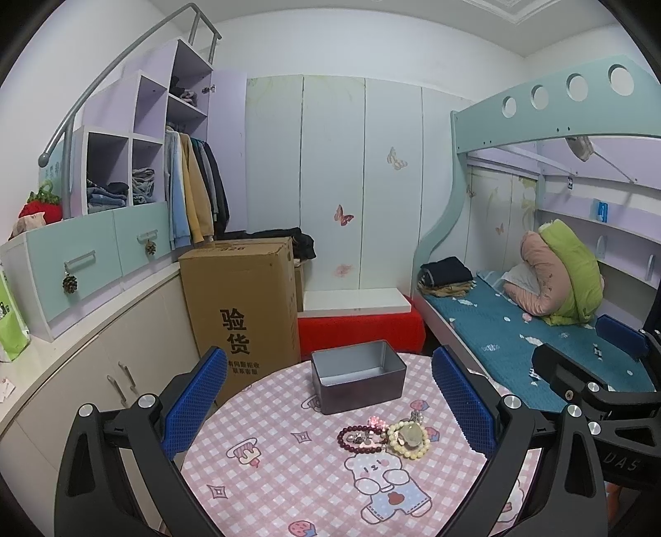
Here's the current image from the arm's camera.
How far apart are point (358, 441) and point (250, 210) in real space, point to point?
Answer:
Approximately 5.0 feet
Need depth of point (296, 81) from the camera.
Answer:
Approximately 4.3 feet
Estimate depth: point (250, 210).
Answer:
Approximately 5.1 feet
